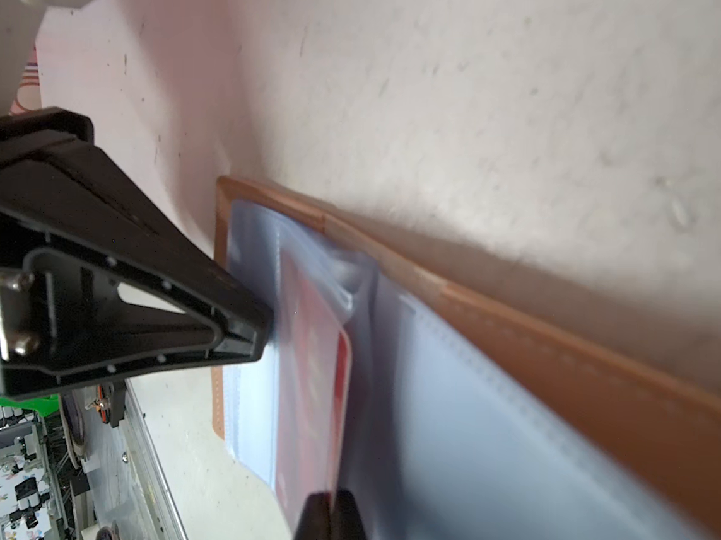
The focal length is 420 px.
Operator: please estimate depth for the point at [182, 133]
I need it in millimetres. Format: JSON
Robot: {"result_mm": 171}
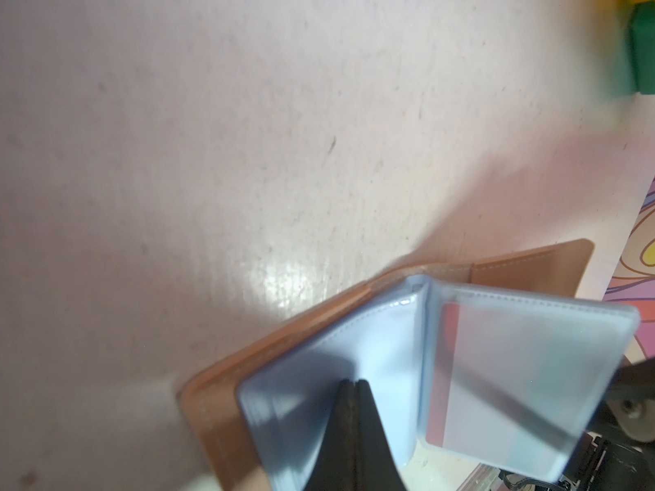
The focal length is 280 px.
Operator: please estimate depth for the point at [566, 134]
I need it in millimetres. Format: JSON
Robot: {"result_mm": 148}
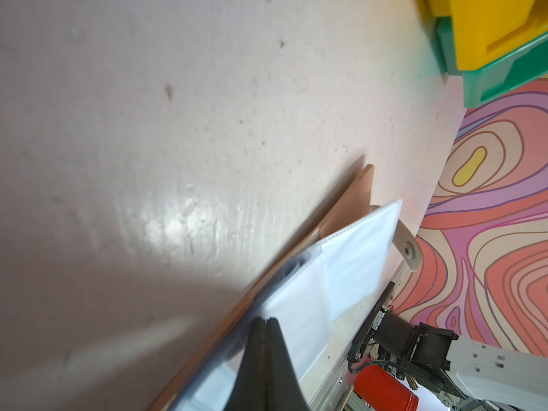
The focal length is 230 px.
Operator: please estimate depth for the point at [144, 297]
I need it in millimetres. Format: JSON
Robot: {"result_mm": 58}
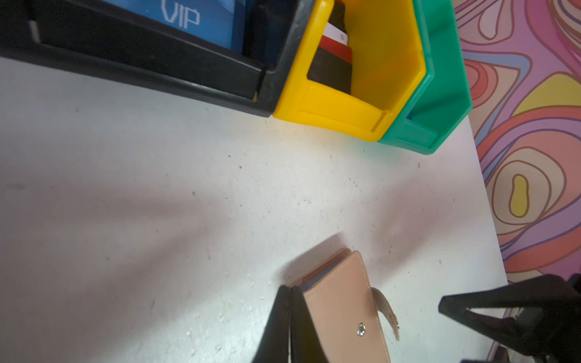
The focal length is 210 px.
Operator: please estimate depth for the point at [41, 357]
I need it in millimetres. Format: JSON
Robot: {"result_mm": 87}
